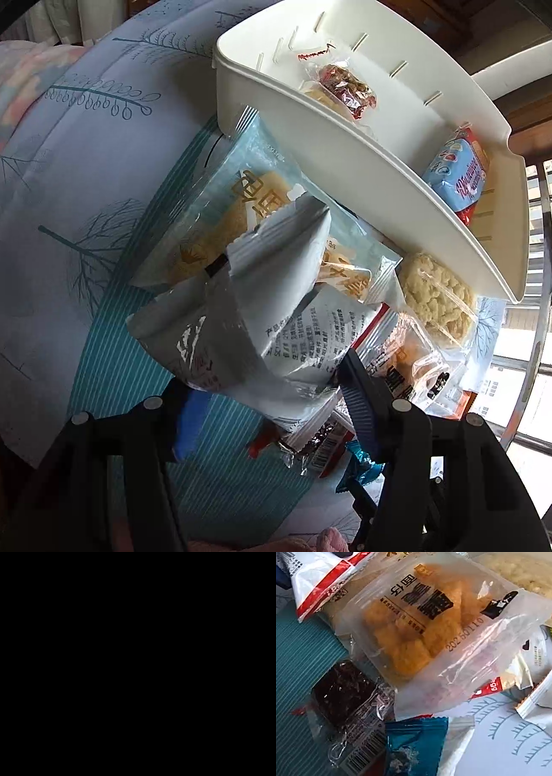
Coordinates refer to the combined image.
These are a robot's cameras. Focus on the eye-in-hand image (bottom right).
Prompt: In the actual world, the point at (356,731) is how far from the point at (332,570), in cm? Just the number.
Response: 11.0

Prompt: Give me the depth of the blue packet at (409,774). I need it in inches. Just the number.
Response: 4.2

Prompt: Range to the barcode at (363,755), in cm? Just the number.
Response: 14.6

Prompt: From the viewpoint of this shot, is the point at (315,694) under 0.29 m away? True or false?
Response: True.

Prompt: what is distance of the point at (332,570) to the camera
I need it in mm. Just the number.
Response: 157

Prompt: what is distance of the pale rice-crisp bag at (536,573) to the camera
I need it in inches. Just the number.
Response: 6.2

